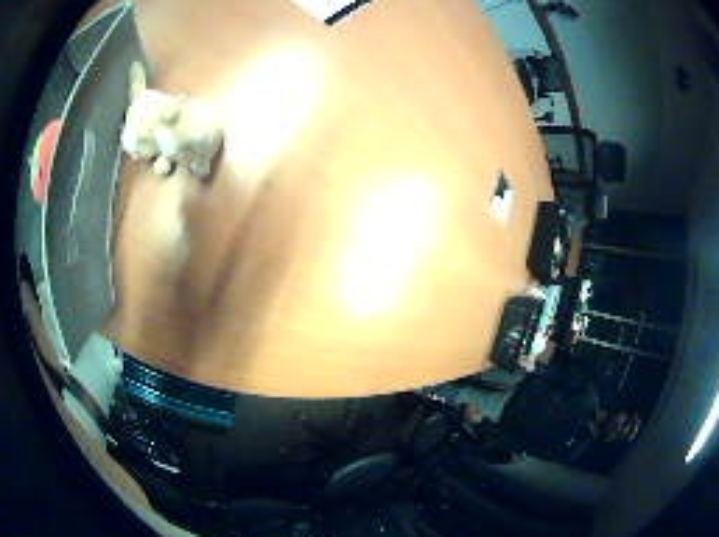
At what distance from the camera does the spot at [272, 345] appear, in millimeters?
roughly 331 millimeters
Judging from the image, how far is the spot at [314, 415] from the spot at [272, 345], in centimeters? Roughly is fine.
roughly 151 centimeters
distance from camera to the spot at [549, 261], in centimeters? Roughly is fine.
roughly 77 centimeters
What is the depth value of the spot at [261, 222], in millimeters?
roughly 279 millimeters
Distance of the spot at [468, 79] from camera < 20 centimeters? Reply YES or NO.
NO
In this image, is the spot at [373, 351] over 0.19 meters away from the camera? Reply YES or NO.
YES
